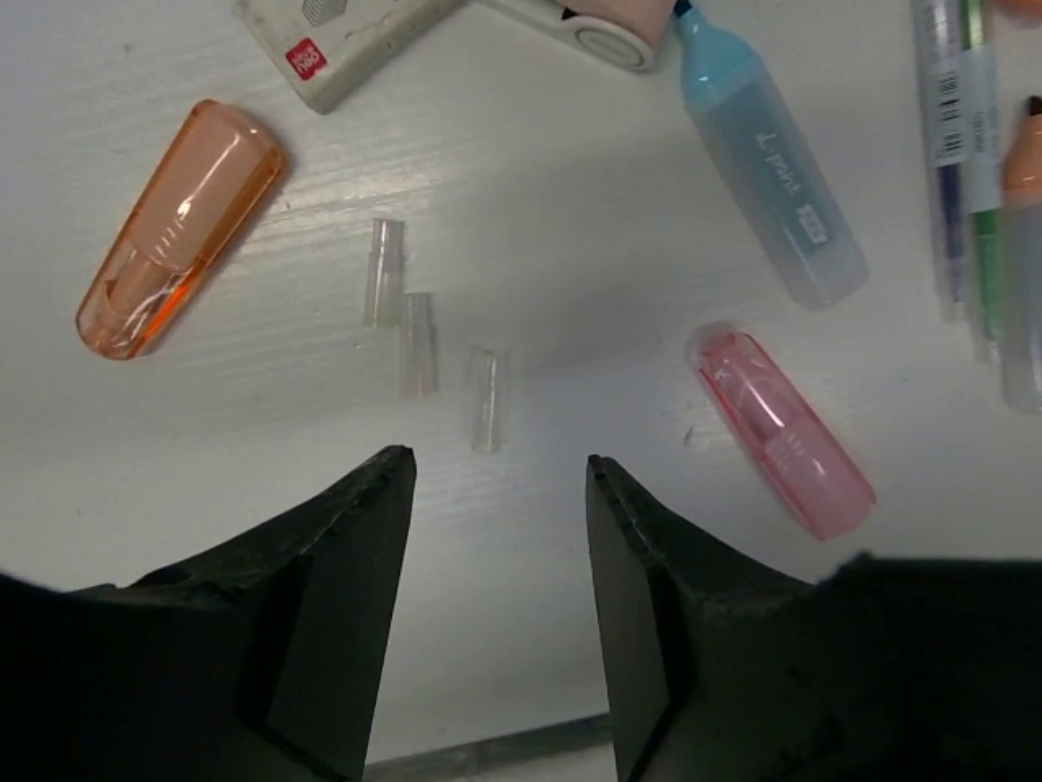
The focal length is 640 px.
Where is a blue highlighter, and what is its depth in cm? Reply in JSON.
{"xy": [769, 163], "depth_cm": 18.7}
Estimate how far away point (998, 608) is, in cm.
3.3
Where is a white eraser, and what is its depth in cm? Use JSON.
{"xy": [334, 33], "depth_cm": 16.8}
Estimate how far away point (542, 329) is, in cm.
20.9
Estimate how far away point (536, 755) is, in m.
0.254
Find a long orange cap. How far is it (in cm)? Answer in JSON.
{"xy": [176, 228], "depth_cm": 18.1}
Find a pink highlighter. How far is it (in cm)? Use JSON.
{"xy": [785, 427], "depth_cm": 21.2}
